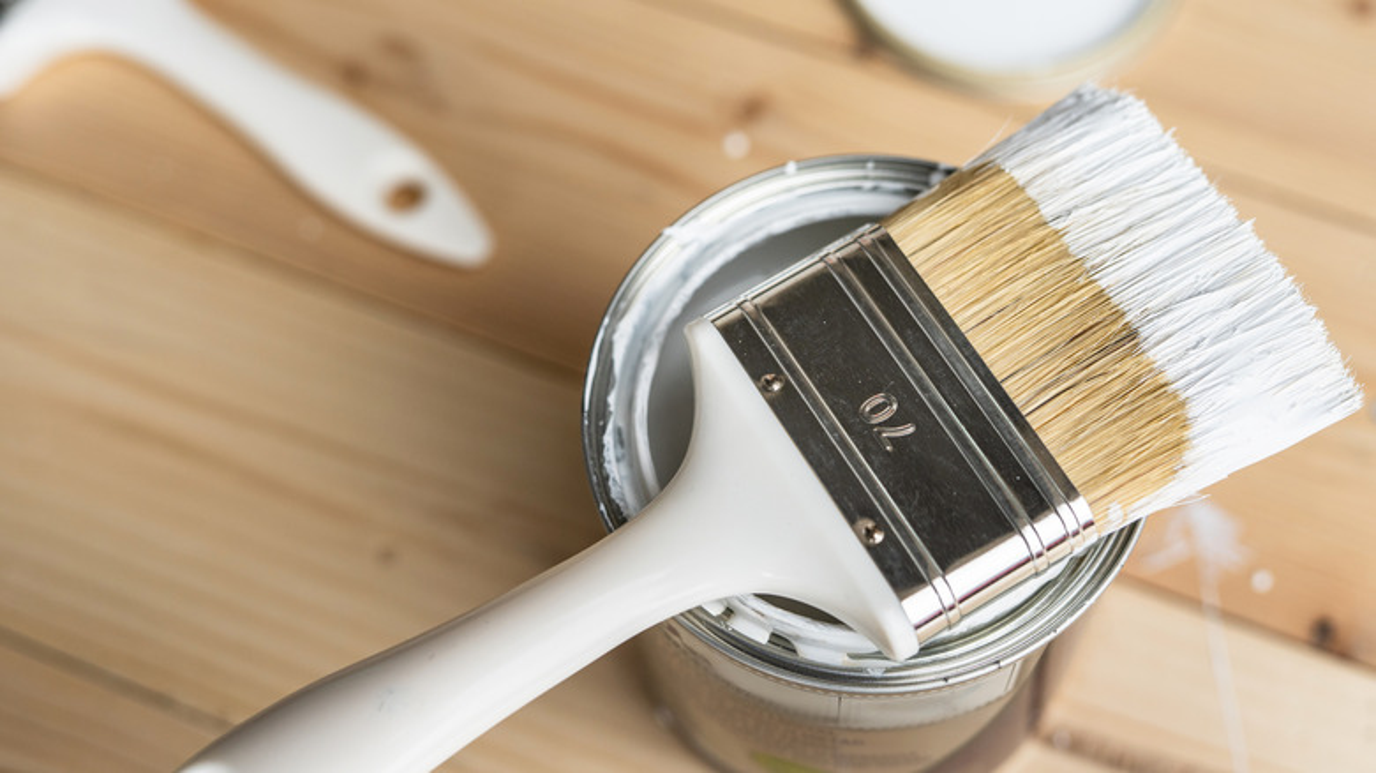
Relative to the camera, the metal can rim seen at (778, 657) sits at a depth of 36 cm.
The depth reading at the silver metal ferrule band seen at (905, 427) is 35 cm.
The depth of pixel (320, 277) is 50 cm.
